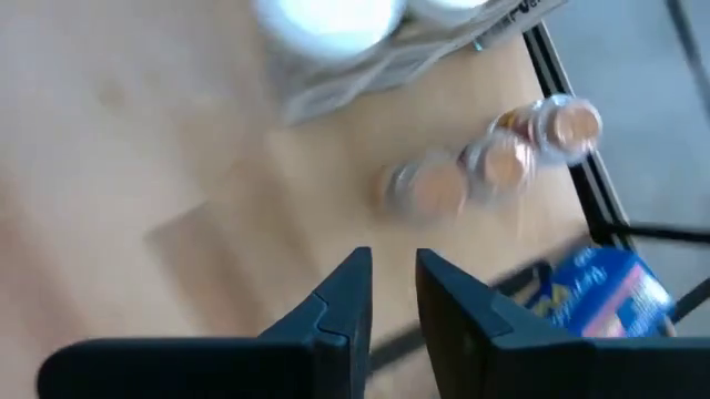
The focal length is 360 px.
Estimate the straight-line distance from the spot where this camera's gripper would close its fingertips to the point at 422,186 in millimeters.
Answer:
85

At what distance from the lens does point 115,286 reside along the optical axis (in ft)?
0.767

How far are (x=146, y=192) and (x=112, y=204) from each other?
0.022m

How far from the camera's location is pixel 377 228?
23.2cm

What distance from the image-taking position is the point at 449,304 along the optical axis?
0.246 ft

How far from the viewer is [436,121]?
24.2 cm

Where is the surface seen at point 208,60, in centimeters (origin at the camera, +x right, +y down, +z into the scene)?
(-10.7, -9.9, 24.9)

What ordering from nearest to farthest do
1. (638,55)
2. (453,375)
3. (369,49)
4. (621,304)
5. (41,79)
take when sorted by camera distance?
1. (453,375)
2. (369,49)
3. (41,79)
4. (621,304)
5. (638,55)

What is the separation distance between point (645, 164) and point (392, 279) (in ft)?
5.139

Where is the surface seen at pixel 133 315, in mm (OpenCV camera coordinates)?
(-151, 75, 236)

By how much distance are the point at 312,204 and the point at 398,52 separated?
4.09 inches

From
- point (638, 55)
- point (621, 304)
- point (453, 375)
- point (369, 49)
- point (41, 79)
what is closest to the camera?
point (453, 375)

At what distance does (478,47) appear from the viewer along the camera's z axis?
24.8cm

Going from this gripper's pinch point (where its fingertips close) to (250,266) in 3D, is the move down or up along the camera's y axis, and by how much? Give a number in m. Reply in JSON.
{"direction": "down", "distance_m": 0.027}

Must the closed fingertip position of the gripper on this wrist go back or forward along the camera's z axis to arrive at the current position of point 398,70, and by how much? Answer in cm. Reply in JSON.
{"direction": "forward", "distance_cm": 8.1}

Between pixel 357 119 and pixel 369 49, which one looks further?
pixel 357 119

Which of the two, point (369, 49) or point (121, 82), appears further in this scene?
point (121, 82)

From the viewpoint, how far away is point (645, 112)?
1.370 meters

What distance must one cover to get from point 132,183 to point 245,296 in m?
0.107

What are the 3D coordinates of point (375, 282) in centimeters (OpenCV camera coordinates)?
(0.9, 5.1, 23.2)

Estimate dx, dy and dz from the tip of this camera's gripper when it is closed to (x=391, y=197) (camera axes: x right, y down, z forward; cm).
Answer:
(0.7, -2.1, 11.2)

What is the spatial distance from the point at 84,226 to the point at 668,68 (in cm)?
189.0

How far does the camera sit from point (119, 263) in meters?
0.235

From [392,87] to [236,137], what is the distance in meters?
0.114

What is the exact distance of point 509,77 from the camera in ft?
0.840

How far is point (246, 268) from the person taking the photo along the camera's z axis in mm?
254

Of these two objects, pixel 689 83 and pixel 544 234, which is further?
pixel 689 83
